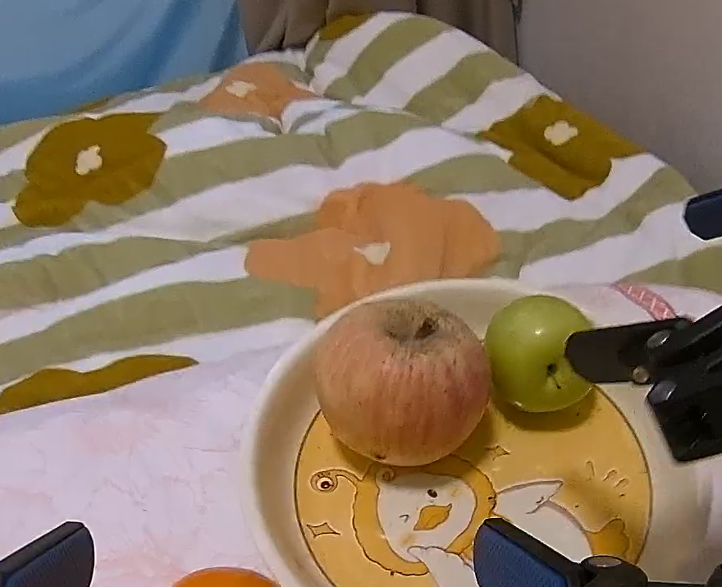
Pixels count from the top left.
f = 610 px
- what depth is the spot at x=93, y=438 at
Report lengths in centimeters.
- roughly 28.9 cm
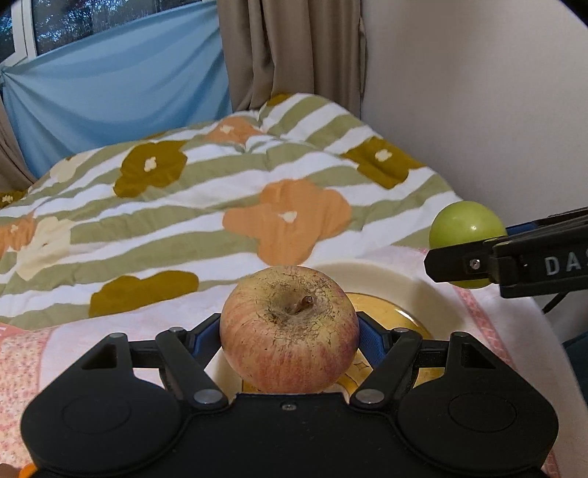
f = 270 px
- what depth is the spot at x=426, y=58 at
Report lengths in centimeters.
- roughly 69.7 cm
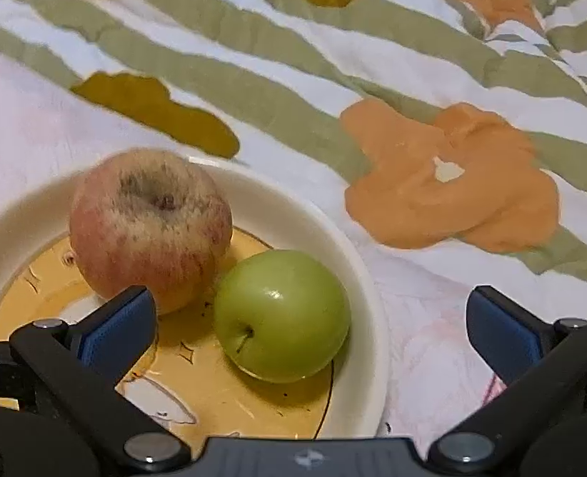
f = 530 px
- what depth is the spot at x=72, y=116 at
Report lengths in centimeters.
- roughly 33.3 cm
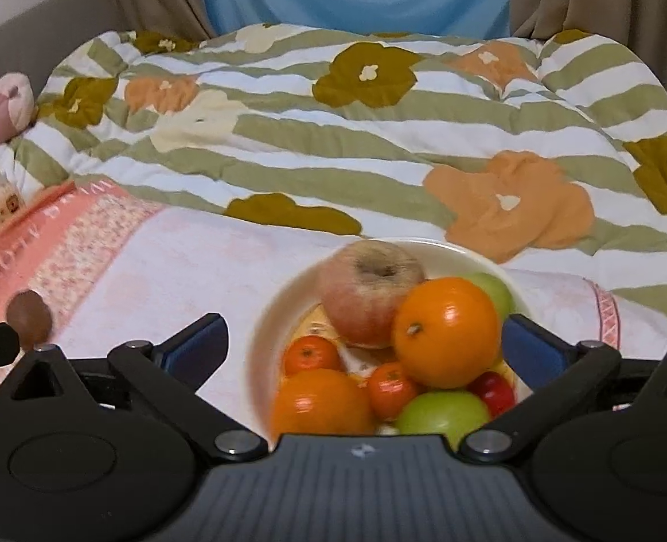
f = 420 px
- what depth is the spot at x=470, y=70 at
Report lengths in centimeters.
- roughly 88.5 cm
